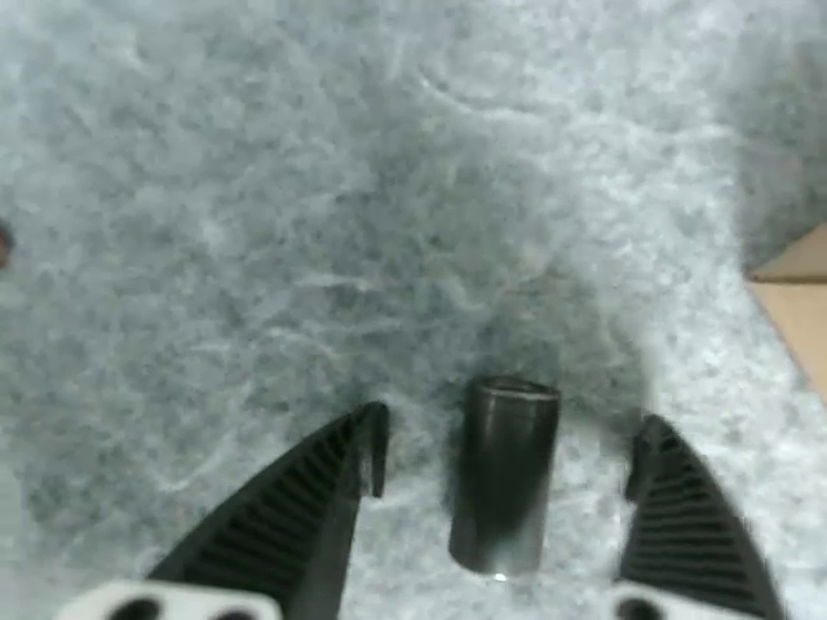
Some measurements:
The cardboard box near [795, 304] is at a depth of 4.0 in.
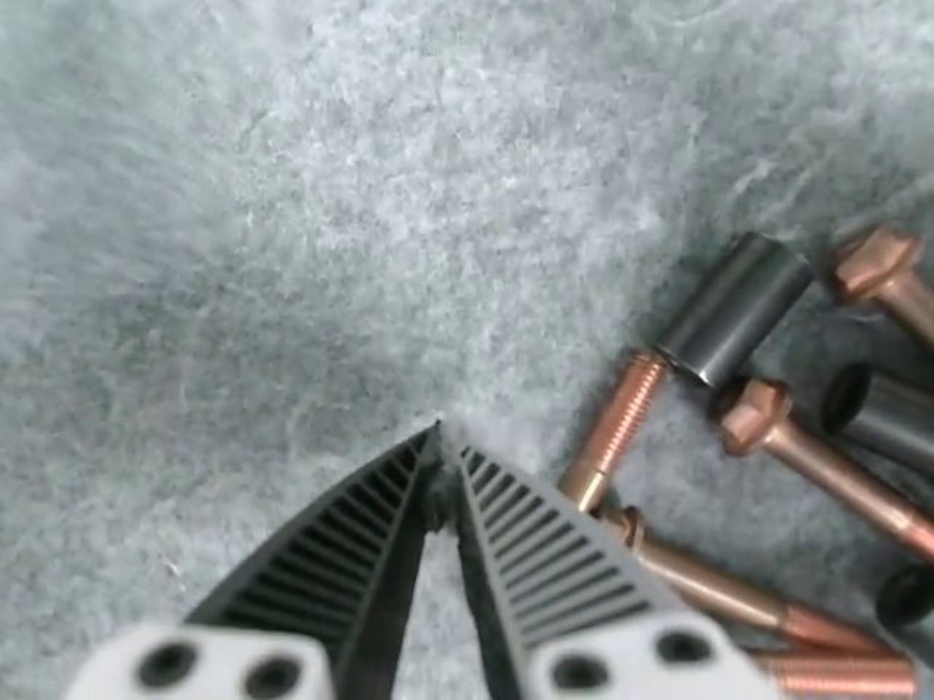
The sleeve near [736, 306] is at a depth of 5.6 in.
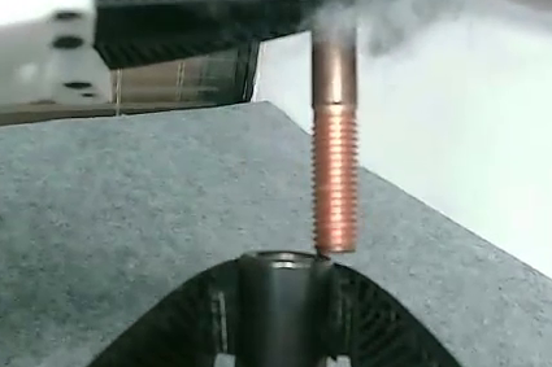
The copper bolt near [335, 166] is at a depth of 5.0 in.
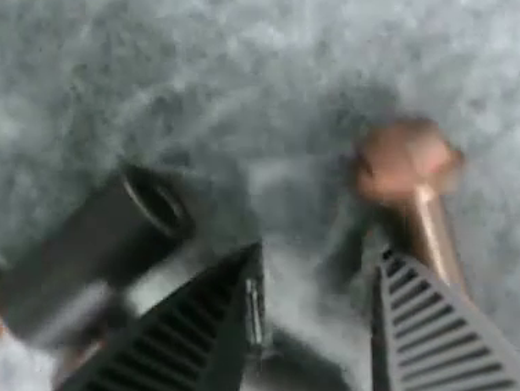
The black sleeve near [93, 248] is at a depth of 4.0 in.
